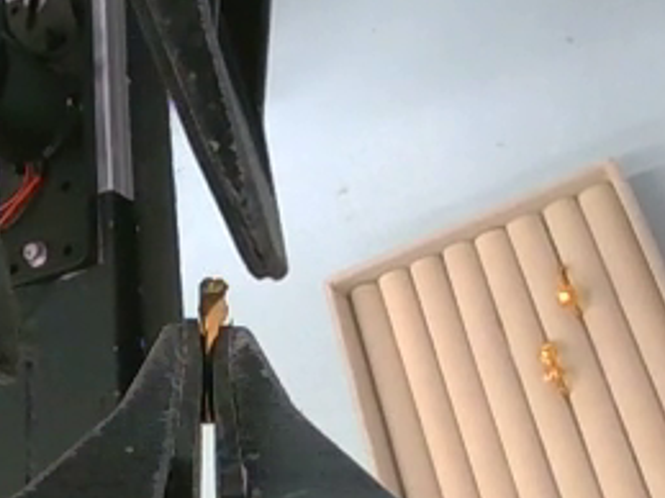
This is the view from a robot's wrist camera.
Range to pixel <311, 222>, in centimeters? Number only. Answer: 49.4
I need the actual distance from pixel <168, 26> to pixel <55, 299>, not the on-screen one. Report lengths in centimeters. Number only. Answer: 43.5
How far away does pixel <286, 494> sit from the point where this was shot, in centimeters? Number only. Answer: 8.5
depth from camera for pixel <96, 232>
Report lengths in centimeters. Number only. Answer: 54.5
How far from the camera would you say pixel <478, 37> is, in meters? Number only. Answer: 0.481
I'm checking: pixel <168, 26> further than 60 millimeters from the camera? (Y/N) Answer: Y
